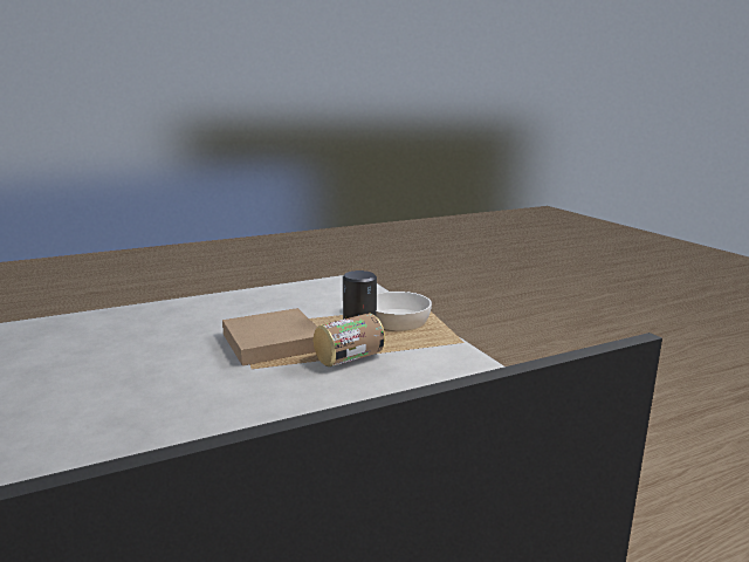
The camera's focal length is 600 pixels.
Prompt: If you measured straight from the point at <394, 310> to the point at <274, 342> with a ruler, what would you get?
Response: 32.5 centimeters

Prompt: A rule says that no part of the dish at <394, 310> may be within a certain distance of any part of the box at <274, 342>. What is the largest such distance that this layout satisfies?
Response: 12.3 centimeters

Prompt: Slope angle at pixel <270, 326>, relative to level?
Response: 0 deg

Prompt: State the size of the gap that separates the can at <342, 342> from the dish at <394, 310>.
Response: 7.7 centimeters

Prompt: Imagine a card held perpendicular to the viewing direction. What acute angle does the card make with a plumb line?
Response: 18 deg

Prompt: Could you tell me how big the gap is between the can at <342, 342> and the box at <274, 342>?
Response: 1.7 centimeters

